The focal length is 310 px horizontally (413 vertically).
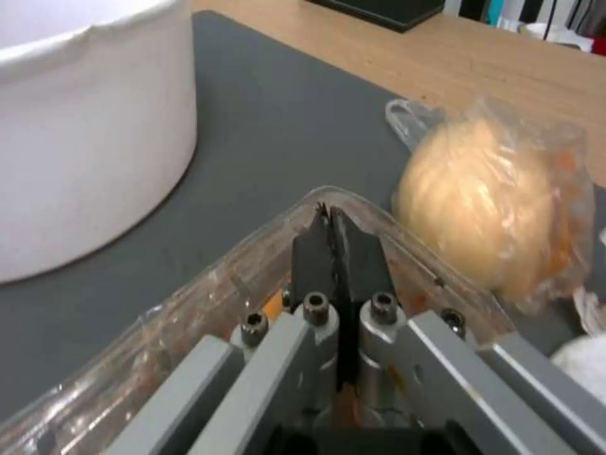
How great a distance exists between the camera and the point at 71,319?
0.518ft

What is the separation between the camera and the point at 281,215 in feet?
0.652

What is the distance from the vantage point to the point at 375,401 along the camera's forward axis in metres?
0.093

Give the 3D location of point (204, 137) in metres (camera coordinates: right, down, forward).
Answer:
(-0.081, -0.053, 0.254)

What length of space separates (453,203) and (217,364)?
123 millimetres

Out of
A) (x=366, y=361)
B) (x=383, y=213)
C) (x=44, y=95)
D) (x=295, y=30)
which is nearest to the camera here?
(x=366, y=361)

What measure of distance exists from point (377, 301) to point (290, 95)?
236 millimetres

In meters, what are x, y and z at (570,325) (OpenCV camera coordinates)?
(0.135, 0.039, 0.151)

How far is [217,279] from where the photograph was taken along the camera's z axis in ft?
0.530

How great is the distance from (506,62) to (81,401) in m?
0.451

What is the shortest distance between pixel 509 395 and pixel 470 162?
10.4 cm

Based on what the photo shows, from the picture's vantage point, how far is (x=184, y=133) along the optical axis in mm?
211

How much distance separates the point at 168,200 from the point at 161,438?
16.9 centimetres

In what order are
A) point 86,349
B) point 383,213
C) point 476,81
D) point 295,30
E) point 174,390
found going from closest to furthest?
point 174,390 < point 86,349 < point 383,213 < point 476,81 < point 295,30

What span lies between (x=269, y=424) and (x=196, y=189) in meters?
0.173

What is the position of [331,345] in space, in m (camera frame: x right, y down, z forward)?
(0.009, 0.028, 0.090)

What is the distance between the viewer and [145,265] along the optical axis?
0.581ft

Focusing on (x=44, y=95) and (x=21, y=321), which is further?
(x=21, y=321)

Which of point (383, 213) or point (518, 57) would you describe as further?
point (518, 57)

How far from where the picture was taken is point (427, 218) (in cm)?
15.5

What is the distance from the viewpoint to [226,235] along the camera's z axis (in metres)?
0.191

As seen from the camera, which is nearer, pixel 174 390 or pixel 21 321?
pixel 174 390

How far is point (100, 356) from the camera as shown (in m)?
0.143
